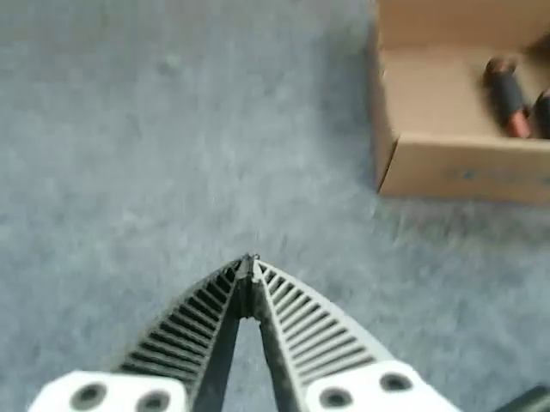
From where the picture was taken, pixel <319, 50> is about 32.5 centimeters away.
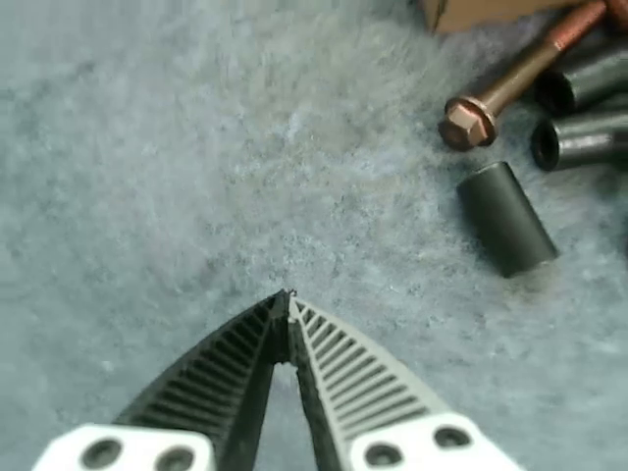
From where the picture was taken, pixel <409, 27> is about 16.5 centimeters away.
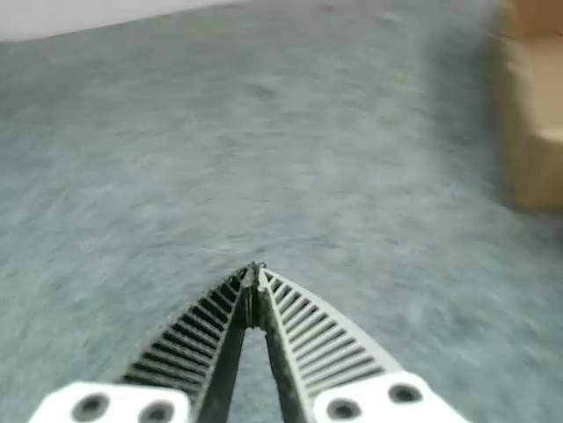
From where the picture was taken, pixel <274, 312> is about 10.6 centimeters away.
